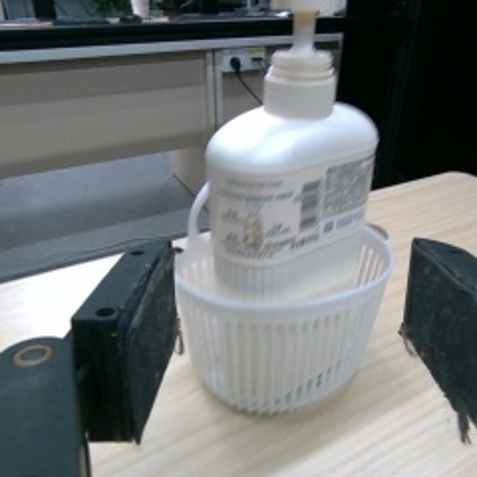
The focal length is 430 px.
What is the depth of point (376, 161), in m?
1.553
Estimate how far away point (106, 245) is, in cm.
171.3
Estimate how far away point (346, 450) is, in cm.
26.3
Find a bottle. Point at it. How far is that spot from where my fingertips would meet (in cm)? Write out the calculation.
Where the fingertips would meet: pixel (294, 267), depth ≈ 11.4 cm
Bottle: pixel (291, 154), depth ≈ 20.3 cm
Ahead = object depth - fingertip depth = 20.3 - 11.4 = 8.9 cm
Right of the fingertips ≈ 0.6 cm
Down from the fingertips ≈ -4.7 cm
Distance = √(ahead² + right² + down²) = √(8.9² + 0.6² + (-4.7)²) = 10.1 cm
